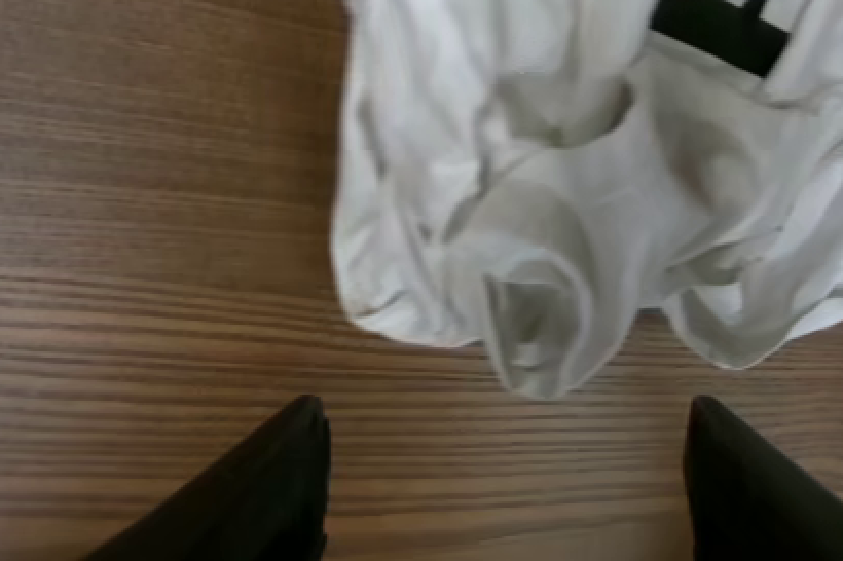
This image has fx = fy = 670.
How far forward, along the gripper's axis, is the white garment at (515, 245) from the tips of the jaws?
0.132 m
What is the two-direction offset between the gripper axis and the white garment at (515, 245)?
Right by 0.001 m and down by 0.048 m
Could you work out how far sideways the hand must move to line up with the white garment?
Right by 0.001 m
